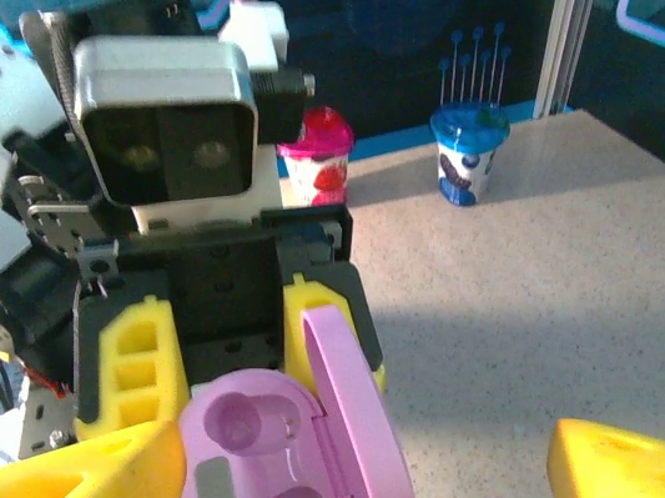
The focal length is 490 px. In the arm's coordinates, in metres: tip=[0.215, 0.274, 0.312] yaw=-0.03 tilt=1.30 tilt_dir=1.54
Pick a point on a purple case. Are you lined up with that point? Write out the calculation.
Purple case: at (305, 458)
Where the gripper would land if lowered straight down: (365, 446)
Offset right in the picture ≈ -0.015 m
Offset up in the picture ≈ 0.011 m (as if seen from straight overhead; perspective puts the point's pixel below the landing spot)
Picture right, in the arm's axes = (cos(yaw), sin(yaw)) = (cos(-0.03), sin(-0.03)) = (1.000, -0.030)
Picture up, in the arm's axes = (-sin(yaw), cos(yaw)) = (0.030, 1.000)
Move = offset right × picture right + offset up × picture up = -0.015 × (1.000, -0.030) + 0.011 × (0.030, 1.000) = (-0.015, 0.011) m
New position = tip + move = (0.215, 0.274) + (-0.015, 0.011) = (0.200, 0.285) m
Distance to move = √((-0.015)² + 0.011²) = 0.019 m
Lined up (within 0.02 m)? 0.019 < 0.02, so yes
